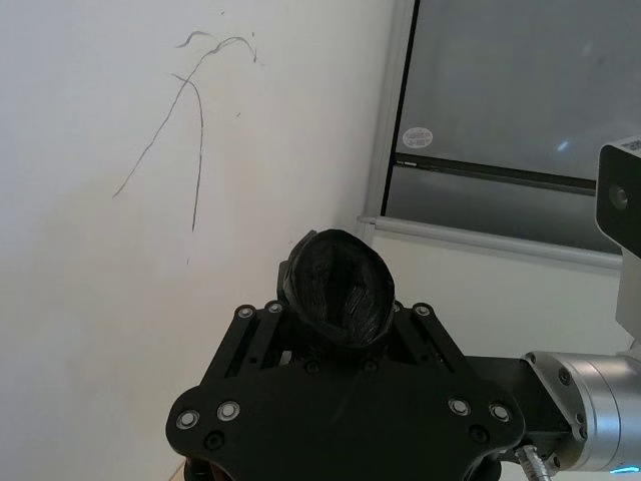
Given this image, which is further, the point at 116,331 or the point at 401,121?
the point at 401,121

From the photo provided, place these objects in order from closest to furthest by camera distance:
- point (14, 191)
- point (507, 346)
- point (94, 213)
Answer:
point (14, 191) → point (94, 213) → point (507, 346)

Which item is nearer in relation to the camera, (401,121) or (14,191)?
(14,191)

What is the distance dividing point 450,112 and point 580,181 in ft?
1.311

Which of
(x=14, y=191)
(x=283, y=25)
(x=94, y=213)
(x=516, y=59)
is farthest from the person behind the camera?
(x=516, y=59)

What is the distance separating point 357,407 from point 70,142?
16.7cm

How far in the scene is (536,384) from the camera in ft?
0.647

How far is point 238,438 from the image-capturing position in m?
0.110

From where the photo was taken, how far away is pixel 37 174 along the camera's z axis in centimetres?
16.6

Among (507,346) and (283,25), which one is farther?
(507,346)

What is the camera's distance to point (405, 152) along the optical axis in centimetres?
114.2

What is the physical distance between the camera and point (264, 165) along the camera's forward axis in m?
0.396

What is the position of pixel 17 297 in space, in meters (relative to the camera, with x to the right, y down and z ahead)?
(-0.133, 0.027, 0.171)

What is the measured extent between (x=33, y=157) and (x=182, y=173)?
0.351 ft

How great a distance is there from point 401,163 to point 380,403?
3.584 feet

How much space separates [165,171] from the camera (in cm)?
24.8

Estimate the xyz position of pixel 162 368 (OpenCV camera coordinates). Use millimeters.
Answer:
(-120, 101, 295)

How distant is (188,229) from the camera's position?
289mm

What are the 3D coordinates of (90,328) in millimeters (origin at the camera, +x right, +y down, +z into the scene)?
(-128, 52, 217)

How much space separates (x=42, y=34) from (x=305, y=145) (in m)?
0.370

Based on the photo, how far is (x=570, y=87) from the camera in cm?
100.1

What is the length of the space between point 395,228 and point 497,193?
539 millimetres

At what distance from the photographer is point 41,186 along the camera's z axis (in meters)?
0.169
